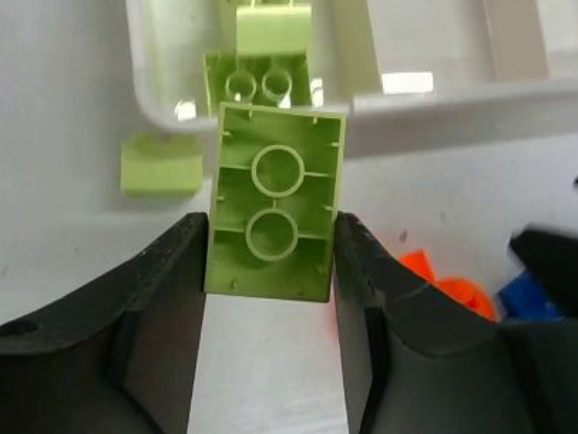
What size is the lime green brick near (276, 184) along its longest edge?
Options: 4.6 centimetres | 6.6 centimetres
4.6 centimetres
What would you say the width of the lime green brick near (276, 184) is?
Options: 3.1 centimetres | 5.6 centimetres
3.1 centimetres
